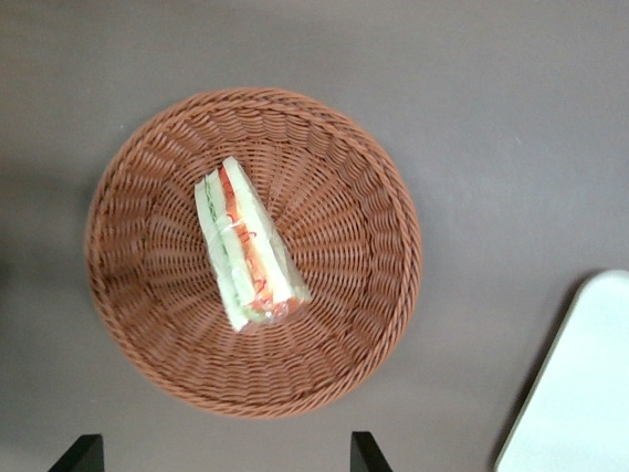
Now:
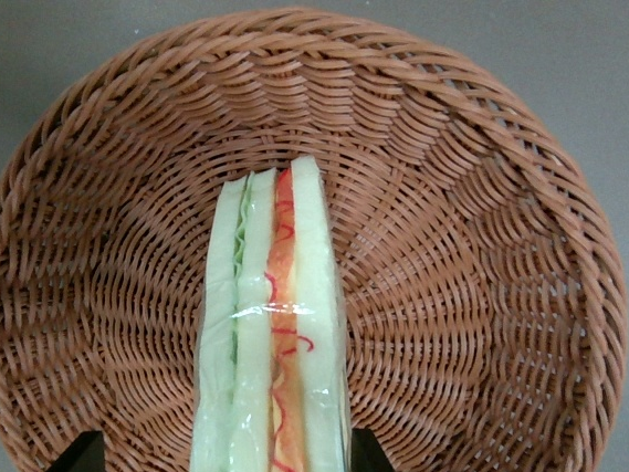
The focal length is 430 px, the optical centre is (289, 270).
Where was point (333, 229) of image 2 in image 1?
[257, 188]
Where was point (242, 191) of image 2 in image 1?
[205, 185]
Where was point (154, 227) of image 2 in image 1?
[167, 223]
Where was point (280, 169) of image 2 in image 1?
[219, 168]
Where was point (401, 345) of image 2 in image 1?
[315, 235]
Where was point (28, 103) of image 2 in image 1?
[76, 184]
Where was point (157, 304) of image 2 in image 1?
[183, 264]
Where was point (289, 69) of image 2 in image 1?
[204, 120]
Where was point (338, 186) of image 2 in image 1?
[252, 166]
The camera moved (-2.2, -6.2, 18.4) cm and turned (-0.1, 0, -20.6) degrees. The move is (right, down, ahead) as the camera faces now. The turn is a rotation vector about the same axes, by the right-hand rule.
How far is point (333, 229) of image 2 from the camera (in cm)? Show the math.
Same point in image 1: (257, 188)
Lens distortion: small
With the camera's turn undone = (257, 188) rotated by (0.1, 0, 20.6) degrees = (288, 181)
Disparity in y = 181 − 229 = -48 px
Pixels from centre = 181 − 270 = -89 px
Depth = (focal length × move down − pixels from centre × move ahead) / disparity = (430 × (-6.2) − (-89) × 18.4) / (-48) = (-2666 − (-1637.6)) / (-48) = -1028.4 / (-48) = 21.4 cm
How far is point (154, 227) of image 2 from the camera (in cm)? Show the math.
Same point in image 1: (167, 223)
Lens distortion: small
With the camera's turn undone = (167, 223) rotated by (0.1, 0, 20.6) degrees = (191, 182)
Disparity in y = 182 − 227 = -45 px
Pixels from centre = 182 − 270 = -88 px
Depth = (focal length × move down − pixels from centre × move ahead) / disparity = (430 × (-6.2) − (-88) × 18.4) / (-45) = (-2666 − (-1619.2)) / (-45) = -1046.8 / (-45) = 23.3 cm
